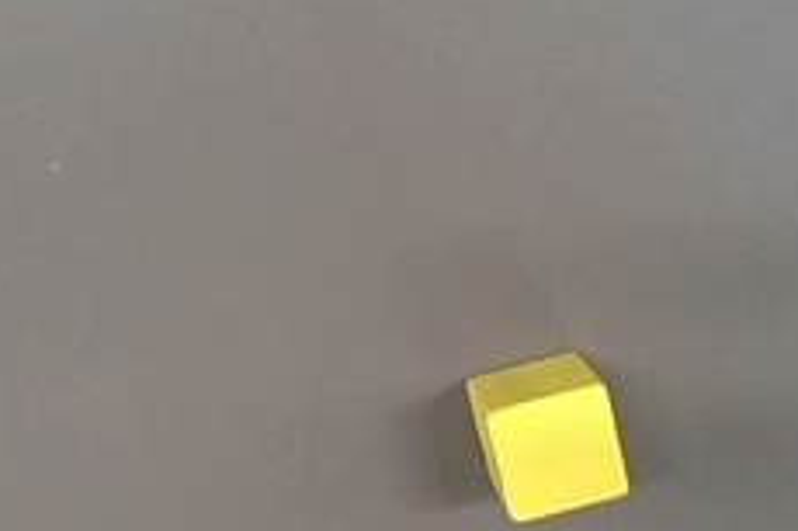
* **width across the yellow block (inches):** 2.1
